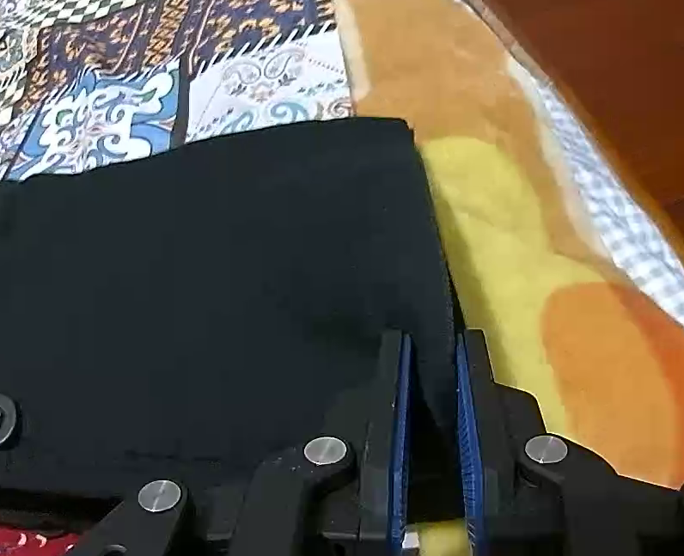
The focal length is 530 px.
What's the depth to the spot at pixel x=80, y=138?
The depth is 297 mm.
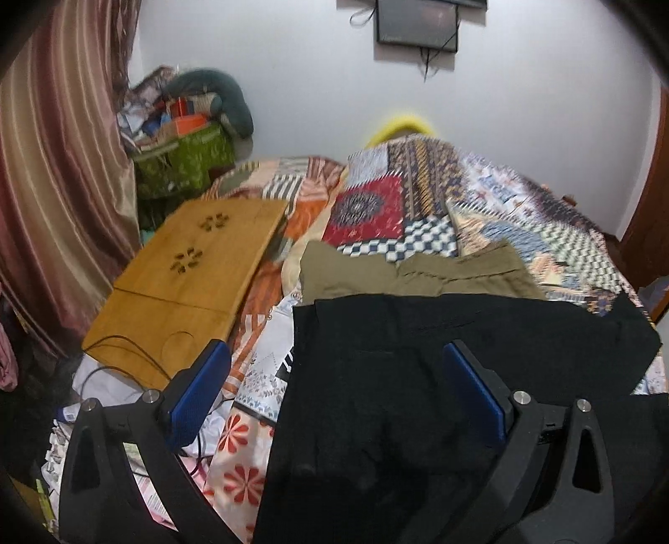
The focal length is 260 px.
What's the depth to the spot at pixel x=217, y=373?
The depth is 93 mm.
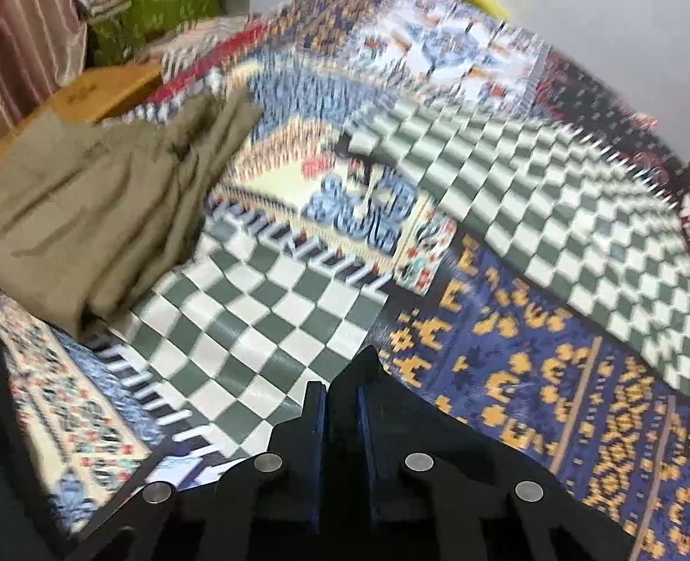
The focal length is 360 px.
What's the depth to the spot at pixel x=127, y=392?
The depth is 129 mm.
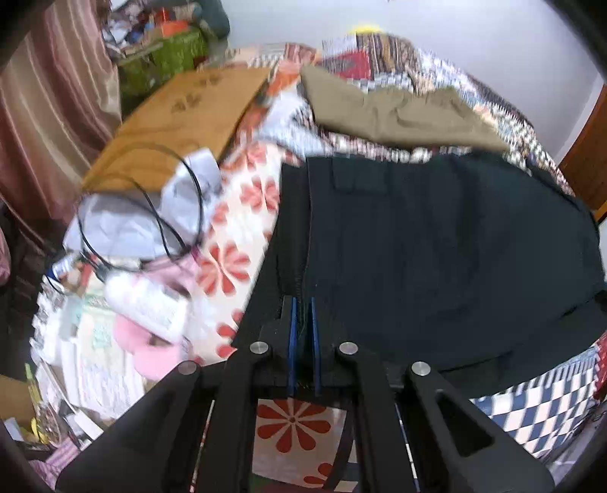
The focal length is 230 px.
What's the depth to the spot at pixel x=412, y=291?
The depth is 118 mm.
